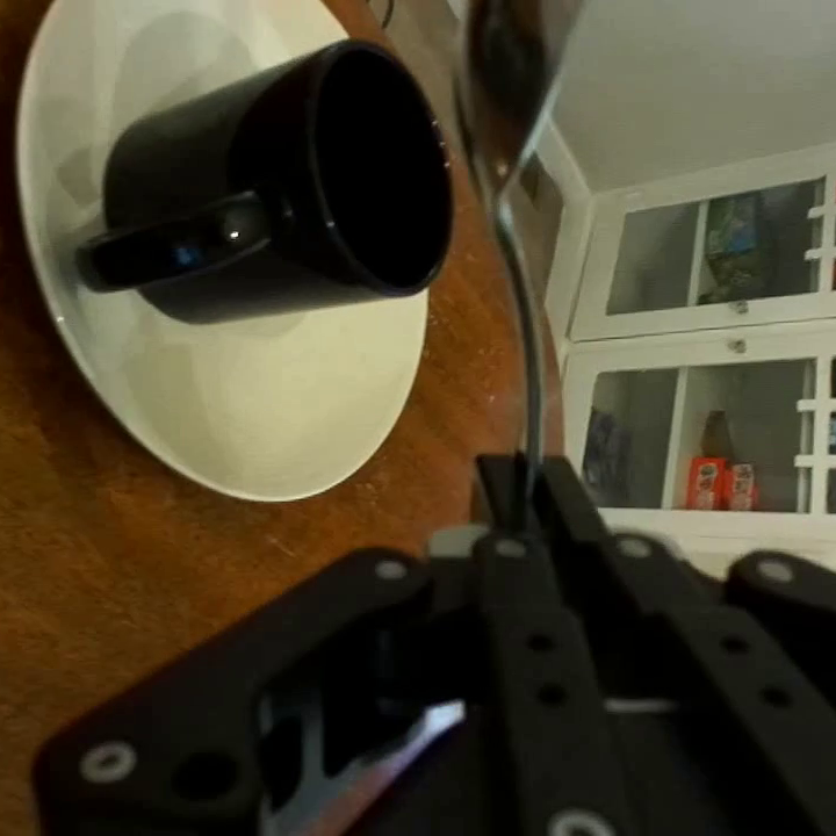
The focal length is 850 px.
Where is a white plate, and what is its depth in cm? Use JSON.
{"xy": [264, 419], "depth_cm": 35.4}
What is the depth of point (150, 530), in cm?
32.1
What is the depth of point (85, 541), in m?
0.298
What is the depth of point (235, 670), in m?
0.099
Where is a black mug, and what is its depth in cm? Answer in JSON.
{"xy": [275, 185], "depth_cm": 25.2}
